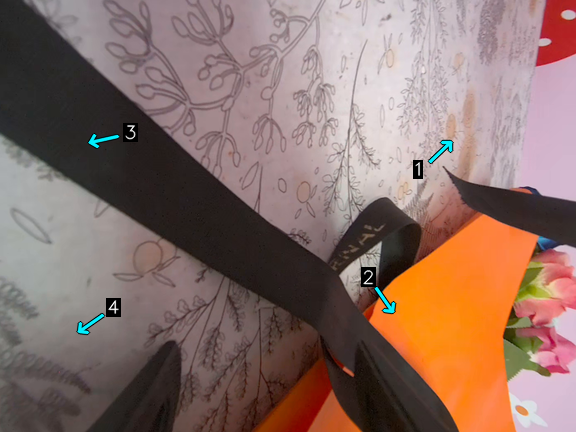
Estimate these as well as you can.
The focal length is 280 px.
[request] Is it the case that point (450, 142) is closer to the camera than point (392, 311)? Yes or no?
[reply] No.
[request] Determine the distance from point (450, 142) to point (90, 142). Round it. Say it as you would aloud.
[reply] Ten inches.
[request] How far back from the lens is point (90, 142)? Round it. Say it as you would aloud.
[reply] Three inches.
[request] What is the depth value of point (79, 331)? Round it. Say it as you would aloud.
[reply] Three inches.
